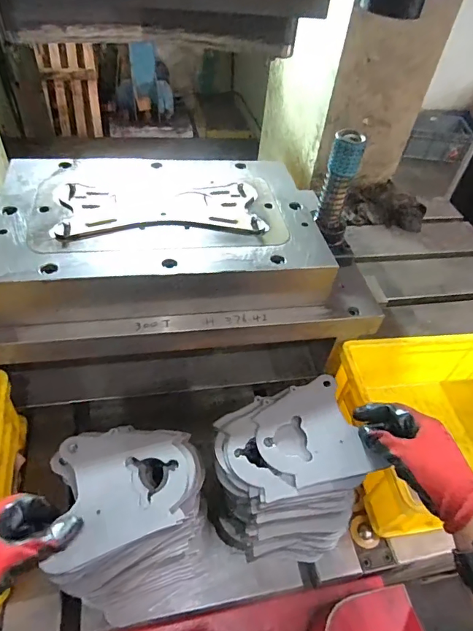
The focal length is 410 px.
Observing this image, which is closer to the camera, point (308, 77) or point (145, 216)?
point (145, 216)

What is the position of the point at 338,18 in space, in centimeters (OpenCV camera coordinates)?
(26.7, -77.7, 108.4)

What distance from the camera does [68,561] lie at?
38.7 centimetres

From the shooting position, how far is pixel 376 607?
502 millimetres

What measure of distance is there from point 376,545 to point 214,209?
1.864ft

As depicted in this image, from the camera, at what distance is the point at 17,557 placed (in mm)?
333

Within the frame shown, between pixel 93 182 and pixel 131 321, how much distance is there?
26.3cm

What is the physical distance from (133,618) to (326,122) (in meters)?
1.190

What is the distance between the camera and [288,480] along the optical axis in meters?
0.458

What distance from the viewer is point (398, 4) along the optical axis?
1.699 ft

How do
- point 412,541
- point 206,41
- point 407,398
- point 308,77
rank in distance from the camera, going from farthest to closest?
1. point 308,77
2. point 407,398
3. point 412,541
4. point 206,41

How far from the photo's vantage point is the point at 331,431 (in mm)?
495

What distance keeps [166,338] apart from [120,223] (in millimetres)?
184

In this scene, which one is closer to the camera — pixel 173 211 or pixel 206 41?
pixel 206 41

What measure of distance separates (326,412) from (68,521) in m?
0.306

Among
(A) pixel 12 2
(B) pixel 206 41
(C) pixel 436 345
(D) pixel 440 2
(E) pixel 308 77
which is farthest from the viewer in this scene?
(E) pixel 308 77

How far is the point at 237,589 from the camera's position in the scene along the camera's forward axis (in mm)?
558

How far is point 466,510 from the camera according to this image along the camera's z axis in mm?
381

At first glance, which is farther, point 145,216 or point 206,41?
point 145,216

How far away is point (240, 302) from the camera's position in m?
0.596

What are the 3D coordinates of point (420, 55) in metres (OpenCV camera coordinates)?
(0.516, -0.728, 1.159)

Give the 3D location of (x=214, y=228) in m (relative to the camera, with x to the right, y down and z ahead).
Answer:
(-0.033, -0.132, 0.629)

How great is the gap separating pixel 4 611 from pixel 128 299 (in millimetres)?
415
